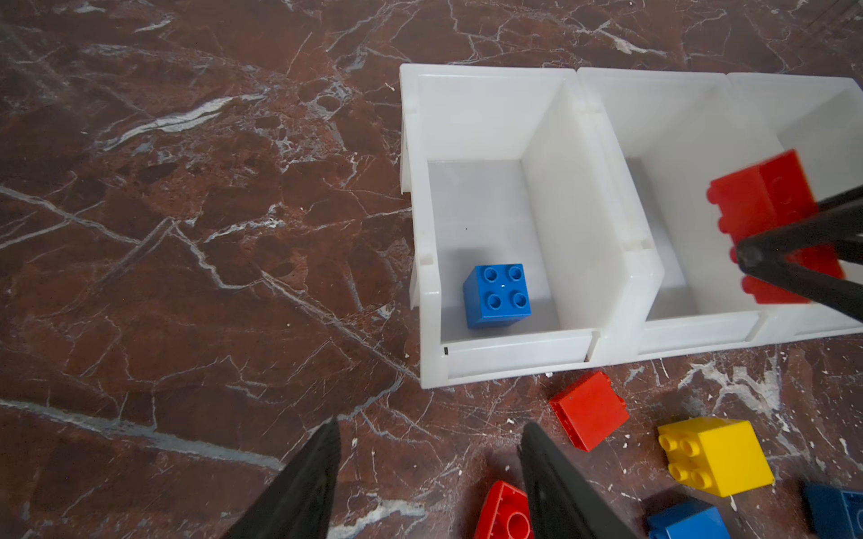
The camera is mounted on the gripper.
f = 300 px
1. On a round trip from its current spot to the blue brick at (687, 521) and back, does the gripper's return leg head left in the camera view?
yes
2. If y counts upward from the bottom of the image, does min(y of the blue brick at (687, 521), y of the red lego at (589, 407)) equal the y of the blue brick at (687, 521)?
yes
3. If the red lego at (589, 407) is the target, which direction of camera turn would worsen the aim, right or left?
left
